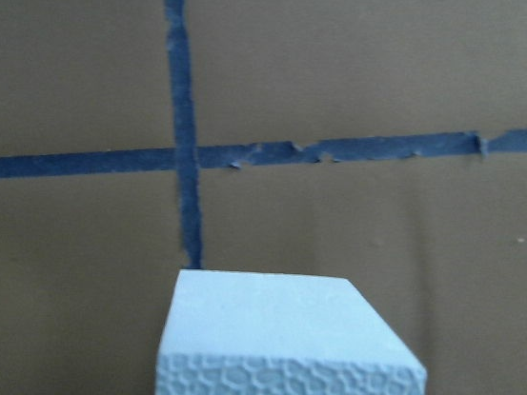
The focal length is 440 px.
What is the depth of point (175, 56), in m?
0.197
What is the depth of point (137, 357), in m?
0.196
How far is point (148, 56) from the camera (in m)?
0.197
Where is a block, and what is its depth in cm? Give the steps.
Pixel: (246, 333)
Edges: (163, 332), (393, 332)
Apparent size = 393 - 163 = 230 px
Real size ≈ 5.7 cm
Distance = focal length * real size / apparent size = 440 * 5.7 / 230 = 10.9 cm
